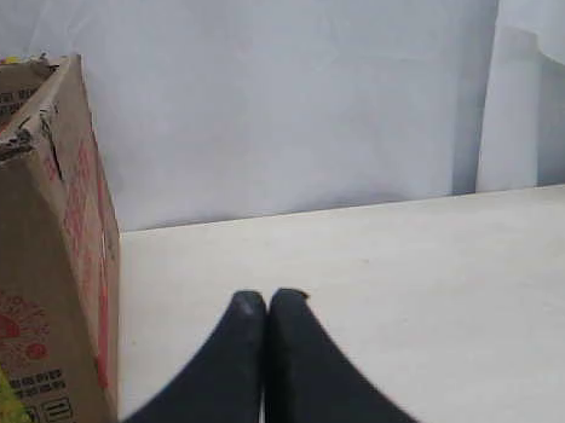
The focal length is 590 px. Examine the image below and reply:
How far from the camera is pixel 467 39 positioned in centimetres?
64.8

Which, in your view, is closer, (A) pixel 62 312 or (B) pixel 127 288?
(A) pixel 62 312

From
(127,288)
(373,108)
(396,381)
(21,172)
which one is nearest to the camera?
(21,172)

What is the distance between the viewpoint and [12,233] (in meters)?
0.293

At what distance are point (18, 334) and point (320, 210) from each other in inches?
16.64

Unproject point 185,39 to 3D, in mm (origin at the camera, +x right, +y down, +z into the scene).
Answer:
(-99, -176, 601)

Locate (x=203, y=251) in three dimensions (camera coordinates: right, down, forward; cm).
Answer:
(-8.1, 4.2, 61.3)

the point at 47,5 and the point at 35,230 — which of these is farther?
the point at 47,5

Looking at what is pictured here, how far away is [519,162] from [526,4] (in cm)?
17.5

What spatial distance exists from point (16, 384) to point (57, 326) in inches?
1.82

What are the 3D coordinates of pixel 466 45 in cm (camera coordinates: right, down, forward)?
(19.7, -17.9, 65.1)

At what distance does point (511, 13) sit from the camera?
62.3 centimetres

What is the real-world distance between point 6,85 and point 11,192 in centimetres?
24.9

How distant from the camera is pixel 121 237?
653mm

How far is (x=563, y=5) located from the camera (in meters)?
0.605

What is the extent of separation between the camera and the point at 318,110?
656mm

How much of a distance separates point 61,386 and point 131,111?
0.351 metres

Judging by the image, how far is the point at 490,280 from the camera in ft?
1.705

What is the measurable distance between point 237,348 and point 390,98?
603 millimetres

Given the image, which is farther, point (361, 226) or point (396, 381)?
point (361, 226)

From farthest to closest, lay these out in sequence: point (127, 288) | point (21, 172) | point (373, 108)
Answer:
point (373, 108) → point (127, 288) → point (21, 172)

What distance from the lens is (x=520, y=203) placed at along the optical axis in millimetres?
663

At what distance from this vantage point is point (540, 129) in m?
0.690
